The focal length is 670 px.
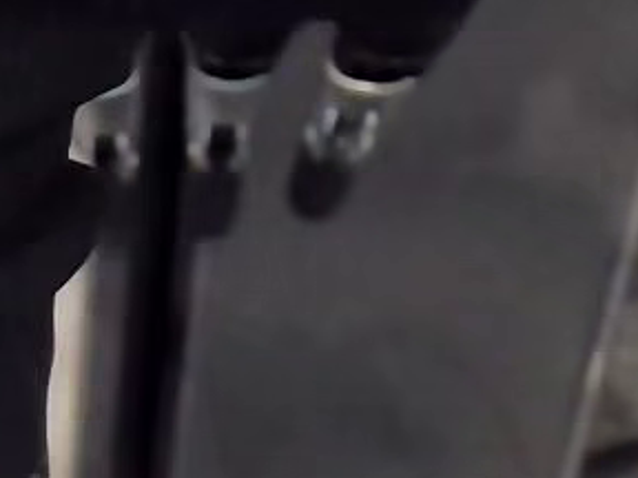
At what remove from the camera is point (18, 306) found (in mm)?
62

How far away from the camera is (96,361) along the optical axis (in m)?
0.217

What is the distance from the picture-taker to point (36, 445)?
2.78 inches

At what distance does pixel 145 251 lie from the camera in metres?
0.224

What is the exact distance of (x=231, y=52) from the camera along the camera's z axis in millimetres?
129

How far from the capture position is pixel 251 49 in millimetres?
129

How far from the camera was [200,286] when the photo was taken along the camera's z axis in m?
0.244

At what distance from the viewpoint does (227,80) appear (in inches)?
5.74
